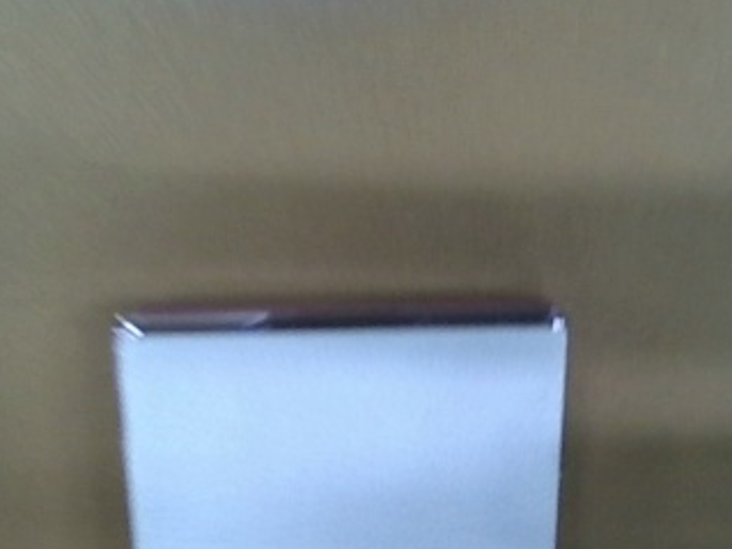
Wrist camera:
Operator: Depth to pixel (x=664, y=359), please.
Robot: 0.167 metres.
Operator: please estimate depth for pixel (x=182, y=403)
Robot: 0.153 metres.
Operator: Where along the depth axis is pixel (x=430, y=235), counting from the camera?
Robot: 0.162 metres.
Operator: Need depth of pixel (x=691, y=214) from the camera.
Robot: 0.162 metres.
